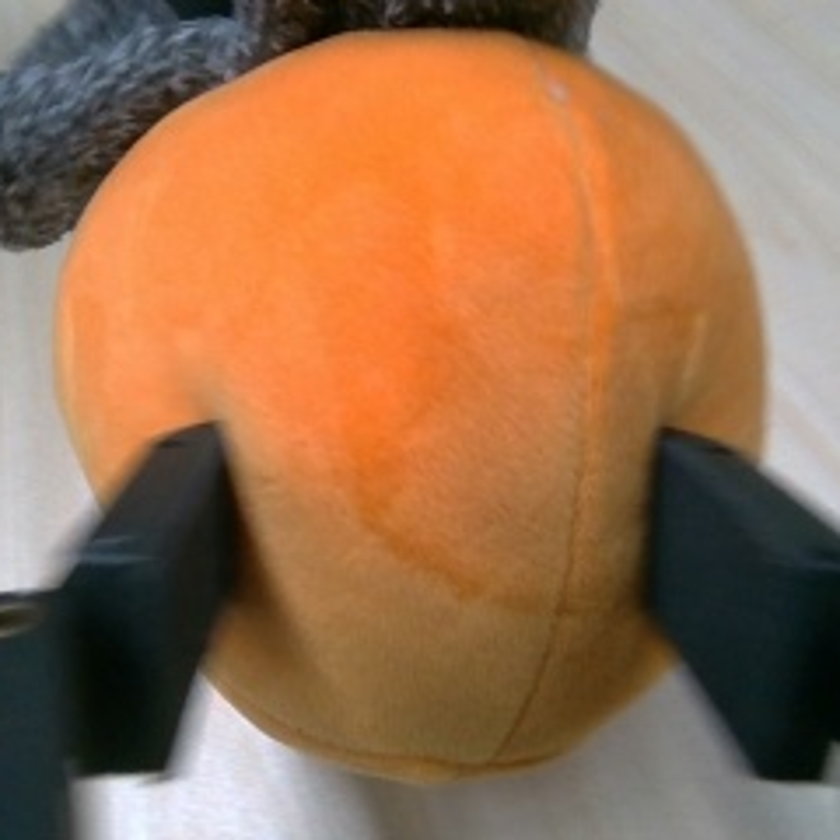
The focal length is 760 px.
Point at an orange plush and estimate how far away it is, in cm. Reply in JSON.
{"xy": [407, 274], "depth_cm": 8.1}
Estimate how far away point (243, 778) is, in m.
0.152
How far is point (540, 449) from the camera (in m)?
0.081
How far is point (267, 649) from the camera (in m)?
0.090
